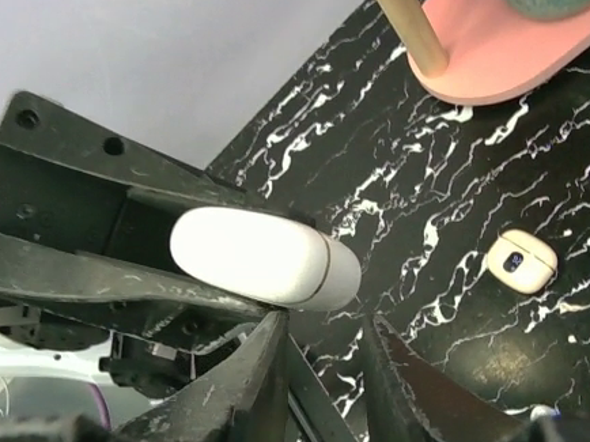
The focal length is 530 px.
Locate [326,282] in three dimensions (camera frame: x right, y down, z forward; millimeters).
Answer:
(9, 17, 144)

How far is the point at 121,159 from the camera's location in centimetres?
19.8

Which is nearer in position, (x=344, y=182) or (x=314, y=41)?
(x=344, y=182)

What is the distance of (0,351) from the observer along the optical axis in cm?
43.9

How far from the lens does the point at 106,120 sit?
68.3 centimetres

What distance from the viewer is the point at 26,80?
24.27 inches

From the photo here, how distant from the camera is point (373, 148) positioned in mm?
587

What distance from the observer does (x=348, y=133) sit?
24.25 inches

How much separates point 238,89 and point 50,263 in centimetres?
57.7

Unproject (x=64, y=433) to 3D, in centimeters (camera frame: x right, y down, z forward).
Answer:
(-1.5, 1.4, 3.4)

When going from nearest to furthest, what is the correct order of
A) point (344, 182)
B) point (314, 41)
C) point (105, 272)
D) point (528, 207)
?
point (105, 272)
point (528, 207)
point (344, 182)
point (314, 41)

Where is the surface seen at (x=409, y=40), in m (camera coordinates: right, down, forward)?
(0.108, -0.170, 0.503)

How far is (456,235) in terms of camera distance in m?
0.491

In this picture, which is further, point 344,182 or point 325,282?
point 344,182

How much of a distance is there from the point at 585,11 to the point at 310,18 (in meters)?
0.350

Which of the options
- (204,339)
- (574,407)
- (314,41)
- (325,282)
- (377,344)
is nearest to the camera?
(377,344)

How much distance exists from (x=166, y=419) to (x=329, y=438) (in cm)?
44.4

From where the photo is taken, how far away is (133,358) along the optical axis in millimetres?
453

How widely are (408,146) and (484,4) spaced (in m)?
0.160

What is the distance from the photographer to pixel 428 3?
1.923ft

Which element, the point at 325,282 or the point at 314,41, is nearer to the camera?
the point at 325,282

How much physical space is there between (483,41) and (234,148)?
339 millimetres

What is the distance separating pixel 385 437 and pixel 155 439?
0.119 feet
